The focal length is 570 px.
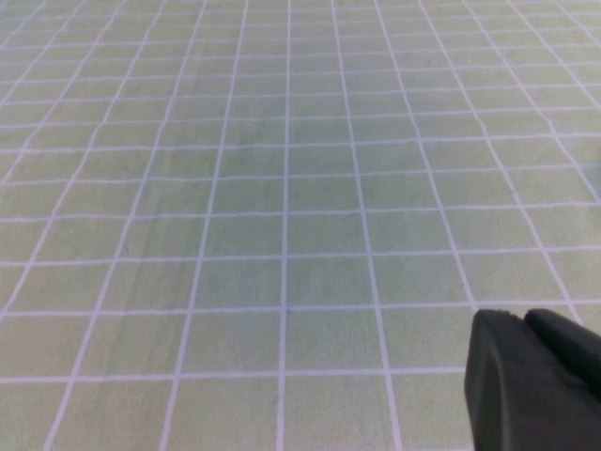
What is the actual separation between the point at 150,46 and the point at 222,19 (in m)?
0.101

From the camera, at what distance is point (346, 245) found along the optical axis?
1.137 feet

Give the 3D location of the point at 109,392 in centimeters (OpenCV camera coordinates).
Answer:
(-8.9, 7.6, 27.2)

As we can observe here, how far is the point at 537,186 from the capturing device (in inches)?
15.16

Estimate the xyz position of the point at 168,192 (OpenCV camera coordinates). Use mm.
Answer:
(-90, -29, 398)

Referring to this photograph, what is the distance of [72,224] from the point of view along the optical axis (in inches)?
14.70

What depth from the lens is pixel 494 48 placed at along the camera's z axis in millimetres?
564

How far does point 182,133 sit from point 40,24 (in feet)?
1.124

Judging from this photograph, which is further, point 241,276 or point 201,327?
point 241,276

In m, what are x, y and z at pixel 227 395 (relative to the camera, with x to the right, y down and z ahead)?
(-0.033, 0.076, 0.268)

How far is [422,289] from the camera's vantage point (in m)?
0.316

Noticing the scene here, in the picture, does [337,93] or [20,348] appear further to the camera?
[337,93]

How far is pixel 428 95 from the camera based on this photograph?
494 millimetres

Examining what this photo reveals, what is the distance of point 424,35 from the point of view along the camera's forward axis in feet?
1.961

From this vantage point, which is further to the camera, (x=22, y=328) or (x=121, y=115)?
(x=121, y=115)

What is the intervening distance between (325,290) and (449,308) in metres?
0.067

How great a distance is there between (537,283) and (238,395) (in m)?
0.175

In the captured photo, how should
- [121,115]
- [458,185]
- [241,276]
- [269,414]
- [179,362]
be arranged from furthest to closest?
[121,115] > [458,185] > [241,276] > [179,362] > [269,414]

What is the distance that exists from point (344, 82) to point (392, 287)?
26.4 cm

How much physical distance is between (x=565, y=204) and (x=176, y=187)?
10.31 inches

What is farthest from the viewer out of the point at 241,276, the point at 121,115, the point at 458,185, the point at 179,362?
the point at 121,115

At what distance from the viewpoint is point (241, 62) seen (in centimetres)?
56.6

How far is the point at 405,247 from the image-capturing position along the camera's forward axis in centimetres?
34.4
